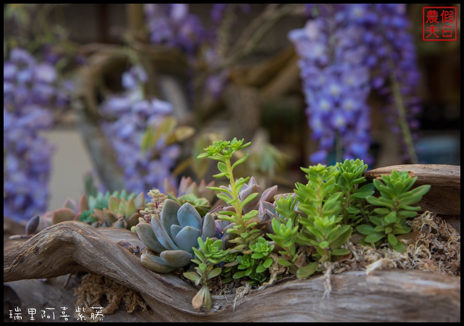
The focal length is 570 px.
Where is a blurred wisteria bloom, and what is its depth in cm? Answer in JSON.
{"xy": [25, 130], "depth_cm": 89.9}
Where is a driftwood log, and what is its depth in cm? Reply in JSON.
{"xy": [253, 306], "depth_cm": 38.8}
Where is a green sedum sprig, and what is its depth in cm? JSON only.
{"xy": [233, 197], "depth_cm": 39.4}
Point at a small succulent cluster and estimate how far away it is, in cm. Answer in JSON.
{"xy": [274, 222], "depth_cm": 38.1}
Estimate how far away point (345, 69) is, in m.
0.767
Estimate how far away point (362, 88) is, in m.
0.782
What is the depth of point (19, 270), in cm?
44.6
